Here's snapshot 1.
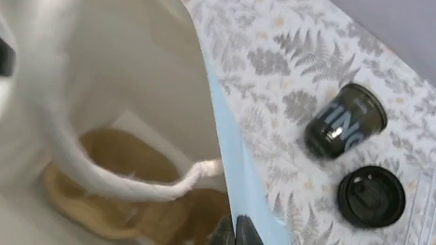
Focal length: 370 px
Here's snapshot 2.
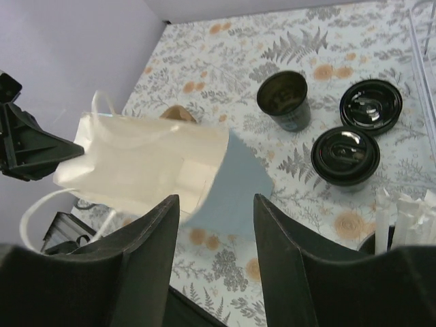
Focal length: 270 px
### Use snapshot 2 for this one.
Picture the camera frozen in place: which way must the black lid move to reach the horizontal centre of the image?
left

